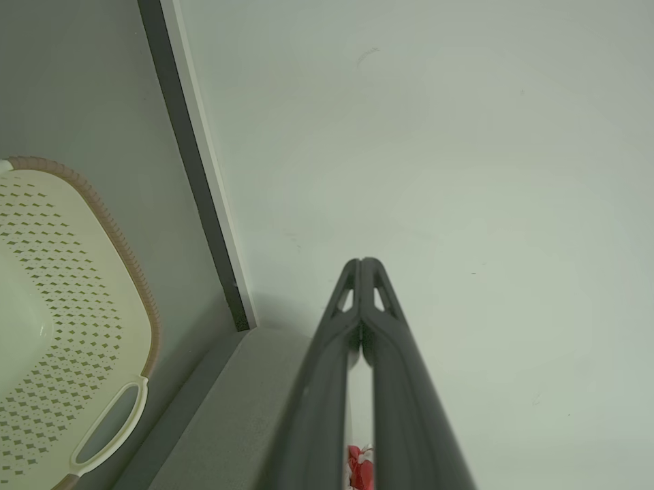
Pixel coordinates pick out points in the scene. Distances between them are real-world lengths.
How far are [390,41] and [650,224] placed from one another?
0.318 meters

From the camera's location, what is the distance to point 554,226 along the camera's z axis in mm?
316

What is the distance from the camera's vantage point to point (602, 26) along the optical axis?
256 millimetres

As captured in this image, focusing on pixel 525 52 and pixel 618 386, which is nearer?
pixel 525 52

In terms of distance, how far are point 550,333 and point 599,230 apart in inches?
5.51

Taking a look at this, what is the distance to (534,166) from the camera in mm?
300

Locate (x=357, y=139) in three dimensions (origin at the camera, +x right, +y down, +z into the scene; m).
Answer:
(0.034, -0.114, 0.363)

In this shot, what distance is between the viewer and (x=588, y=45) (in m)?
0.264

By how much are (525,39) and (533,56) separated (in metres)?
0.016

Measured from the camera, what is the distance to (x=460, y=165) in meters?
0.324

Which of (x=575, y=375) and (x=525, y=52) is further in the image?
(x=575, y=375)

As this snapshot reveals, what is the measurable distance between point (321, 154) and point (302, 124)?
3.9cm

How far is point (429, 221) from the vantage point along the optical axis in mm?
369

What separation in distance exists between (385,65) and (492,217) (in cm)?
18.7

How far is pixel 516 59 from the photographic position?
283 millimetres

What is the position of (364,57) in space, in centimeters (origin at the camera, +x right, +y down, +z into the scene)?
(3.8, -18.5, 33.1)

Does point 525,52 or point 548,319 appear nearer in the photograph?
point 525,52

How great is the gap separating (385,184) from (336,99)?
10.4cm

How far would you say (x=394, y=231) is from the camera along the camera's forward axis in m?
0.393

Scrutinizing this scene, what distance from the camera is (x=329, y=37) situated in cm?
33.3

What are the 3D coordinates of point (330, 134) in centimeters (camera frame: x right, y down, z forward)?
(0.4, -12.2, 37.5)
